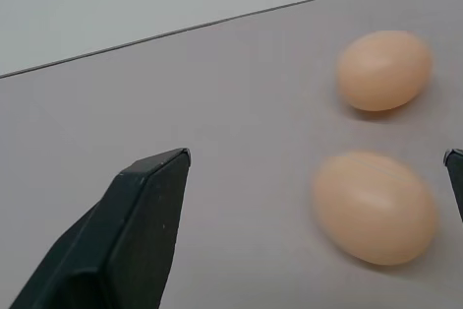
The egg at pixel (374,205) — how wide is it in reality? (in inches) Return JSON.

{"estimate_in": 2.0}

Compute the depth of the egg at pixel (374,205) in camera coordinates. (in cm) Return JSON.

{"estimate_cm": 13.4}

